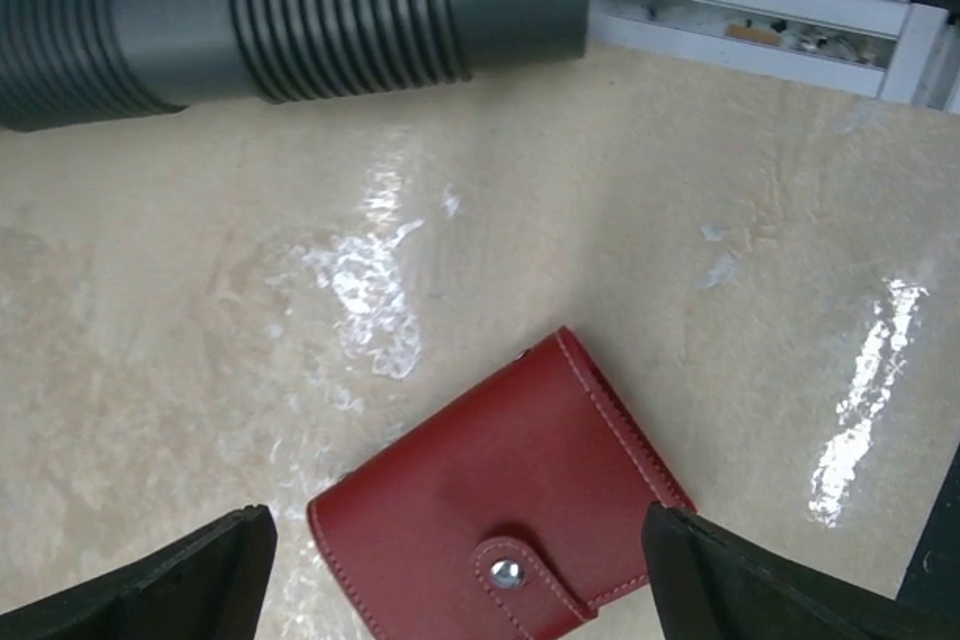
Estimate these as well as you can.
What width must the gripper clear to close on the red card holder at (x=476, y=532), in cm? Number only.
10.7

